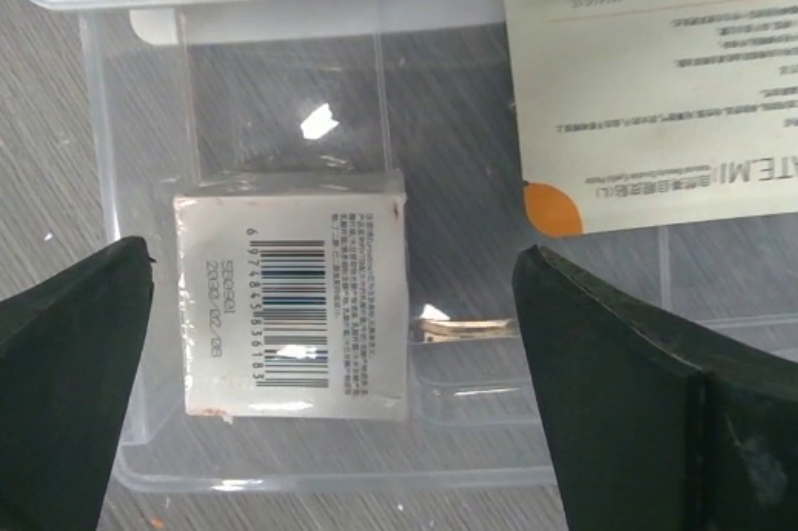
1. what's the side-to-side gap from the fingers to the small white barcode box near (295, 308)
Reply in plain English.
To be in line with the small white barcode box, the fingertips should slide 0.3 inches to the left.
